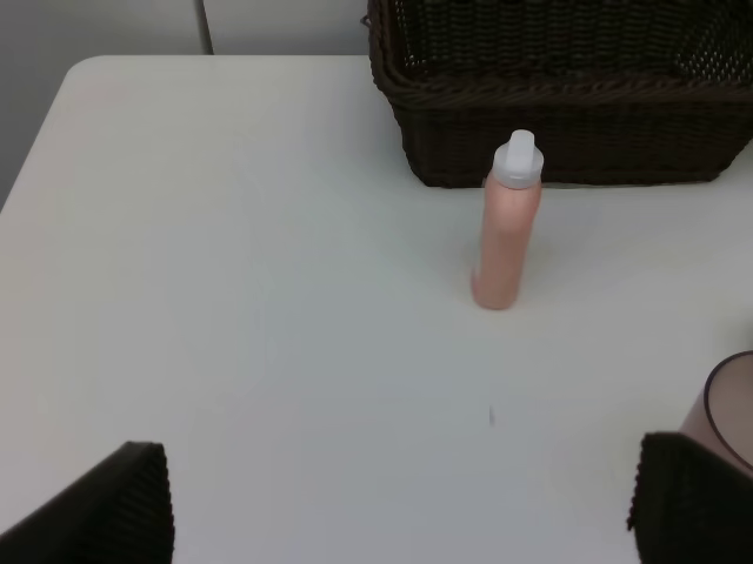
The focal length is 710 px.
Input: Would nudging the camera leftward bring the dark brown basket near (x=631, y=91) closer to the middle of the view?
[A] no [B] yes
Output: [A] no
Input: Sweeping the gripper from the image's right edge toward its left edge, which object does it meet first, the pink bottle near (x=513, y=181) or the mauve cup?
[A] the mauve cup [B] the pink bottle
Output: [A] the mauve cup
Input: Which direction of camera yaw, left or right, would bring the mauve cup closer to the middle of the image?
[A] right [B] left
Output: [A] right
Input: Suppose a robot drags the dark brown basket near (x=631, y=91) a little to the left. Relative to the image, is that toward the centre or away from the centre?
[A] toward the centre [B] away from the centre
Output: [A] toward the centre
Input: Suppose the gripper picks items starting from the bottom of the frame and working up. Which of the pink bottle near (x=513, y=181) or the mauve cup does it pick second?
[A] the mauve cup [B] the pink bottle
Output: [B] the pink bottle
